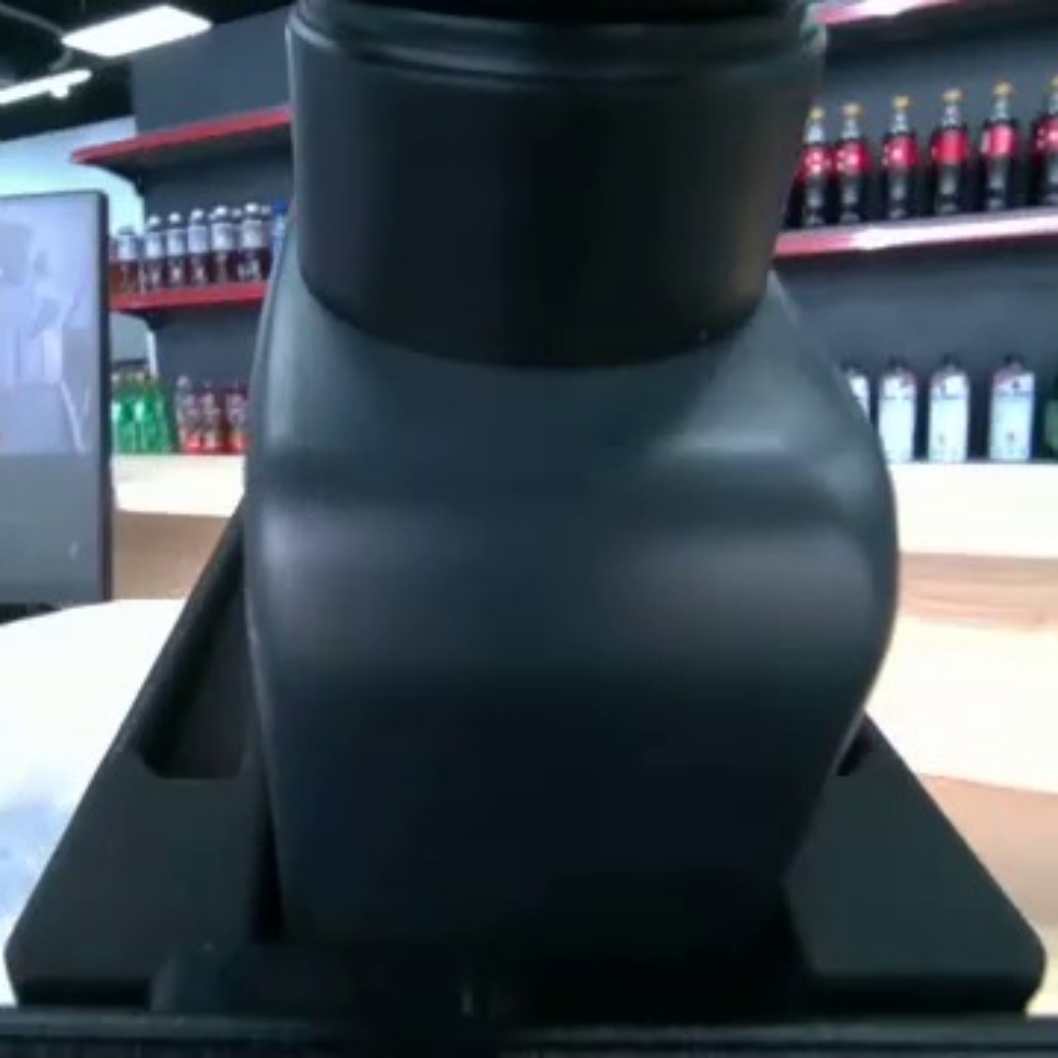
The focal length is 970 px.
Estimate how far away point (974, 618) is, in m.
0.51
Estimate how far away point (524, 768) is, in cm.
6.1
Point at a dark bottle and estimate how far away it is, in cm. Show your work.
Pixel: (1000, 148)
Edges: (1000, 83), (1000, 210)
Apparent span = 210 − 83 = 127 px
Real span ≈ 19.9 cm
Depth = focal length × real span ÷ apparent span = 970 × 19.9 ÷ 127 = 152.0 cm
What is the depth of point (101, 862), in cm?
7.5
